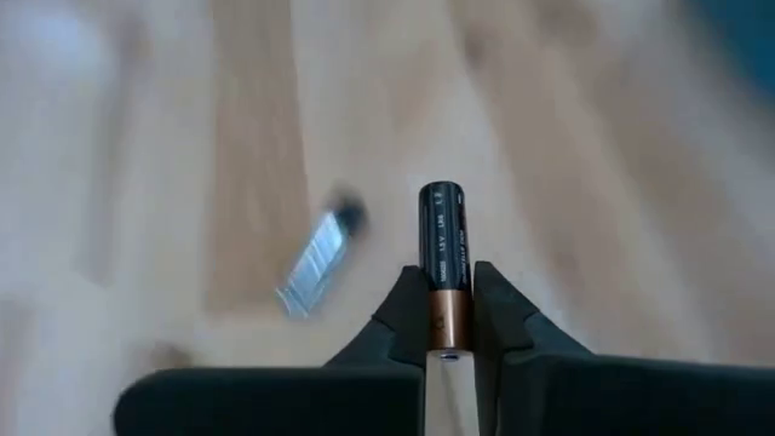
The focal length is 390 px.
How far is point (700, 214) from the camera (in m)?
0.151
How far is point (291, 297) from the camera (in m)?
0.150
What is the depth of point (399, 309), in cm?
7.8
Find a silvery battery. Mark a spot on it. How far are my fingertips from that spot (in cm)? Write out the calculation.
Where the fingertips would meet: pixel (429, 287), depth: about 10.9 cm
Silvery battery: pixel (317, 257), depth: about 15.6 cm
Forward = object depth - fingertip depth = 15.6 - 10.9 = 4.7 cm
Right of the fingertips: about -4.0 cm
Down from the fingertips: about -0.4 cm
Distance = sqrt(forward^2 + right^2 + down^2) = sqrt(4.7^2 + (-4.0)^2 + (-0.4)^2) = 6.2 cm
